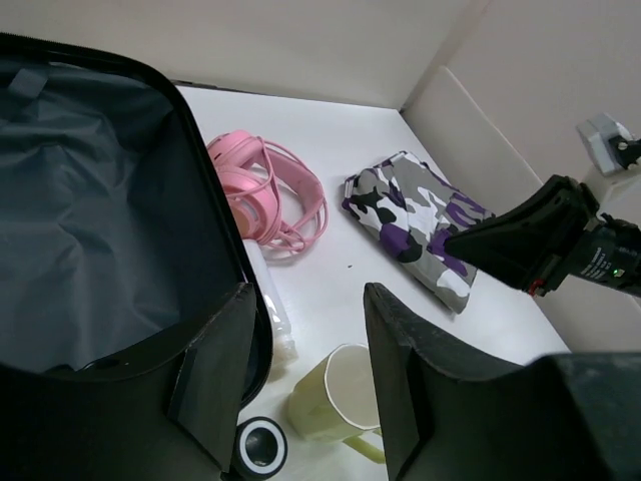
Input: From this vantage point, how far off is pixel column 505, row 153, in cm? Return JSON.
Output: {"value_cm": 85}
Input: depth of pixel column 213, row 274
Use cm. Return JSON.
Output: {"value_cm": 39}
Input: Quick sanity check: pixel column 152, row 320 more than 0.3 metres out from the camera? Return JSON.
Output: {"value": true}
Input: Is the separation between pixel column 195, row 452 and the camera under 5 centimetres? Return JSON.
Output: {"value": false}
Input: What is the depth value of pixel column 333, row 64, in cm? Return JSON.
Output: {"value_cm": 80}
